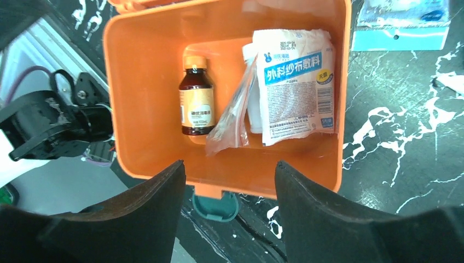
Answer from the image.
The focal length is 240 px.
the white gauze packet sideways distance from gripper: right 68 millimetres
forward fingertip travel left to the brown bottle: 136 millimetres
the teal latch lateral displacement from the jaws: left 15 millimetres
